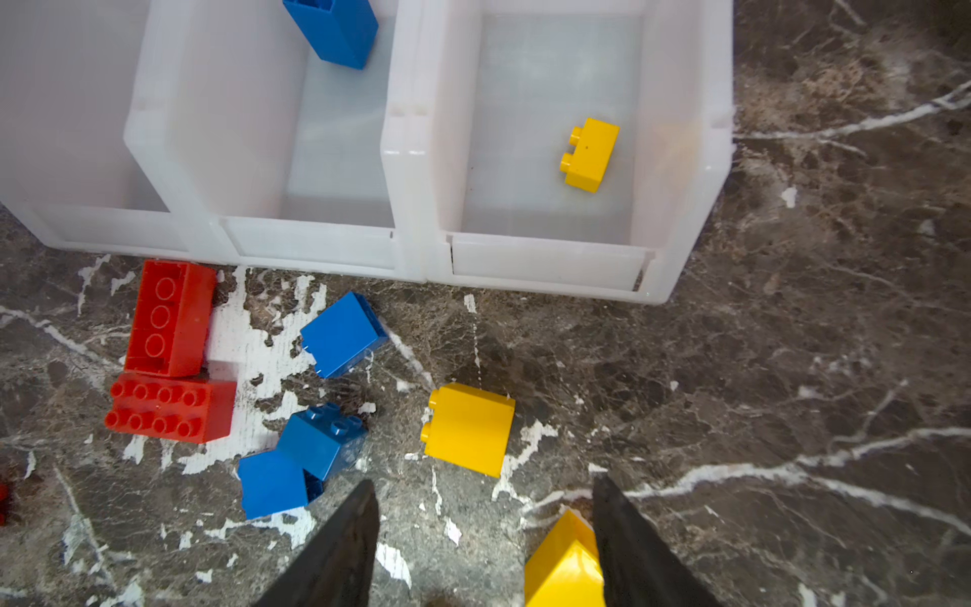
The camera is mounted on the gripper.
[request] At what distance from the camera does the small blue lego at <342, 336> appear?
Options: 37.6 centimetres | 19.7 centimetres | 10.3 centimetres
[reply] 19.7 centimetres
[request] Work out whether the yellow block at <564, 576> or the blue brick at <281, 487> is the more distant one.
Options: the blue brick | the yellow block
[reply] the blue brick
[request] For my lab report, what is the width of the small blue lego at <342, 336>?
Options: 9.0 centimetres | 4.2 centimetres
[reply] 4.2 centimetres
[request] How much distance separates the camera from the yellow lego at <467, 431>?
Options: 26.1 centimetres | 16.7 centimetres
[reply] 16.7 centimetres
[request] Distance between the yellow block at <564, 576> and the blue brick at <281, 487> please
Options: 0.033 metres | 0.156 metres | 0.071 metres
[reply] 0.156 metres
